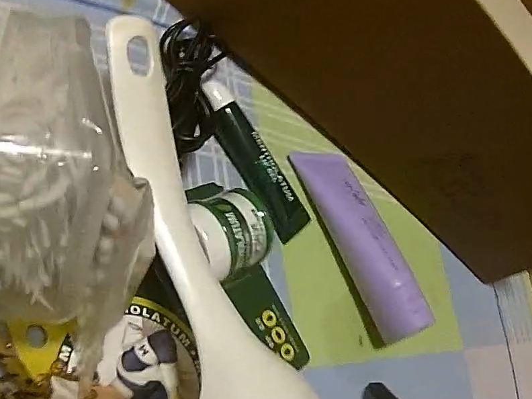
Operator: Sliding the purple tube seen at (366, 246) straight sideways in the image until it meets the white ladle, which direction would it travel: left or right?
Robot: left
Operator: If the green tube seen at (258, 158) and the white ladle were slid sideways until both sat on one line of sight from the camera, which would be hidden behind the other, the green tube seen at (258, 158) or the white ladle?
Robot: the green tube
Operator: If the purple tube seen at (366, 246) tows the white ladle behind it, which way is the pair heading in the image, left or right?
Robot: right
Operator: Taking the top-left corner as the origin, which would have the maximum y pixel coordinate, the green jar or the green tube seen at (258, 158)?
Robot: the green jar
